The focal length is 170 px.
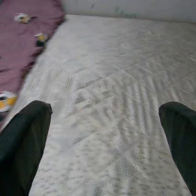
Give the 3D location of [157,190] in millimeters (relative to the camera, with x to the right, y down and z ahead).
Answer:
(132, 206, 376)

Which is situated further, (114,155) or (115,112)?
(115,112)

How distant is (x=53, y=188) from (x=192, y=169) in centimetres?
36.6

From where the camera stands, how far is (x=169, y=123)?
9.5 centimetres

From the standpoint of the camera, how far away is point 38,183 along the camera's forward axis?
371mm

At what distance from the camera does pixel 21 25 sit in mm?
966

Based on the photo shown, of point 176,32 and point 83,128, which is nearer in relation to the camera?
point 83,128

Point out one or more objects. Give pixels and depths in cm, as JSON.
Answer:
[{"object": "bare mattress", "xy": [117, 81], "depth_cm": 66.4}]

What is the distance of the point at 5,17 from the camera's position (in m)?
0.998

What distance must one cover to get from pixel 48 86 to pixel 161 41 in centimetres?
72.0

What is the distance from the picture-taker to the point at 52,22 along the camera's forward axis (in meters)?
1.010

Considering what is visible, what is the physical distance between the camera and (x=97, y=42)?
3.006 feet

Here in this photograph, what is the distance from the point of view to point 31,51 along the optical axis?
759 millimetres

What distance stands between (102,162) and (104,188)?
60mm

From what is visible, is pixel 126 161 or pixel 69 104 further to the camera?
pixel 69 104

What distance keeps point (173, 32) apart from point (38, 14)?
881 mm

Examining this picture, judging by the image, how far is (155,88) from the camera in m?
0.649

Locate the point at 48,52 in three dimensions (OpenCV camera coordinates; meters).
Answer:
(-0.244, -0.227, 0.812)
